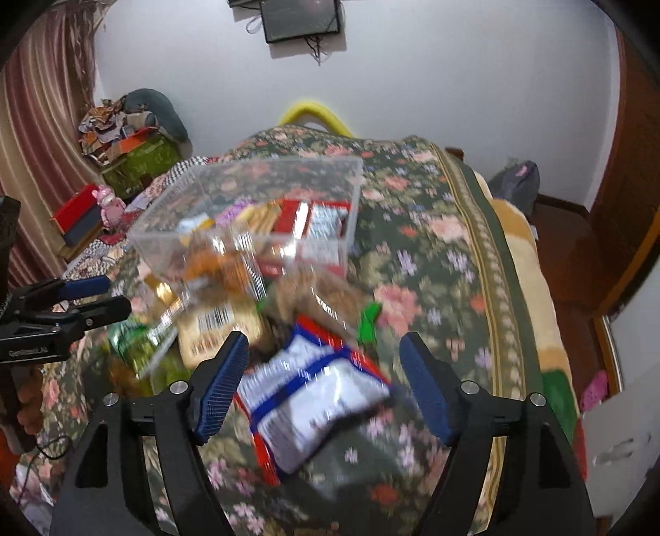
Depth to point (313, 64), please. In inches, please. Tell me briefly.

About 40.1 inches from the camera.

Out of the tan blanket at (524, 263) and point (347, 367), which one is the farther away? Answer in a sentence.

The farther one is the tan blanket at (524, 263).

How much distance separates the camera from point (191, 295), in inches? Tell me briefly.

Approximately 7.4 inches.

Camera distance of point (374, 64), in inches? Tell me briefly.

38.0 inches or so.

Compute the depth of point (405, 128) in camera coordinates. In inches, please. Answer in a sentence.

Its depth is about 47.7 inches.

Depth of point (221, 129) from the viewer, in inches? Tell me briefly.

Approximately 53.6 inches.

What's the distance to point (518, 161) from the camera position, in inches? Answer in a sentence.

Point (518, 161) sits about 44.7 inches away.

